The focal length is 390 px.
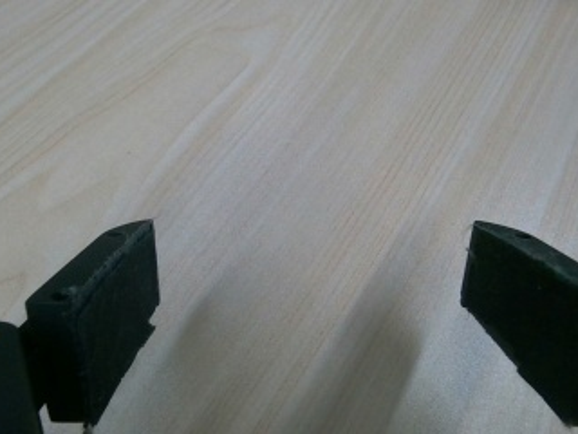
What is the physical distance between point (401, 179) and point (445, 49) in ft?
0.228

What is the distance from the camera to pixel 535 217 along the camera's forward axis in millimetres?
136

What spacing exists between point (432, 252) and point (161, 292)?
0.088m

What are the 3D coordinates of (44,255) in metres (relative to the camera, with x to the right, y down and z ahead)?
(-0.079, 0.013, 0.123)

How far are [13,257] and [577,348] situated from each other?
0.487 feet

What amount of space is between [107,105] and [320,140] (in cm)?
8.3

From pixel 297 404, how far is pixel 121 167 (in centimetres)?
9.8

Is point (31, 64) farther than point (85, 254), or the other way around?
point (31, 64)

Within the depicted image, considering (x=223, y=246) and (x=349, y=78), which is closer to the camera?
(x=223, y=246)

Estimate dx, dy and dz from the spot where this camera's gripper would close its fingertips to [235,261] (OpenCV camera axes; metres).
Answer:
(-0.023, 0.007, 0.011)

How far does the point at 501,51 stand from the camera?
0.169 m

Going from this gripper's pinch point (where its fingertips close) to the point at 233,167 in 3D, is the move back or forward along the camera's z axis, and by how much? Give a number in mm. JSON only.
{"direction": "forward", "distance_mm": 26}

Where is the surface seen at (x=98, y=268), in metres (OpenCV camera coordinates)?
(-0.035, 0.010, 0.071)

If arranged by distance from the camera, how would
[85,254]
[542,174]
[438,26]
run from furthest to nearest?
[438,26]
[542,174]
[85,254]

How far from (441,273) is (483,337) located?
2.2 cm

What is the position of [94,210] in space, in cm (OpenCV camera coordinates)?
(-6.6, -0.2, 13.0)

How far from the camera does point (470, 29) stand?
0.570 ft

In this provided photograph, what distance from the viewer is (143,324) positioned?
88 mm

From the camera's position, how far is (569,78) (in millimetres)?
164

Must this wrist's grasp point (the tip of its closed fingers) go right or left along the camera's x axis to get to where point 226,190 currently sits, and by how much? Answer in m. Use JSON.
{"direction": "left", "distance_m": 0.028}

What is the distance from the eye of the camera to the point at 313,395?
110 mm

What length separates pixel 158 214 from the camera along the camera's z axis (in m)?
0.131

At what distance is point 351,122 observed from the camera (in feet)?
0.492

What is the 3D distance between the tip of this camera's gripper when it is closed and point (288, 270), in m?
0.016

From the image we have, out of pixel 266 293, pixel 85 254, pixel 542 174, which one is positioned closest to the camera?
pixel 85 254

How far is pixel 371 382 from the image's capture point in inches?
4.42

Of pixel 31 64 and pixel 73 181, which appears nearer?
pixel 73 181
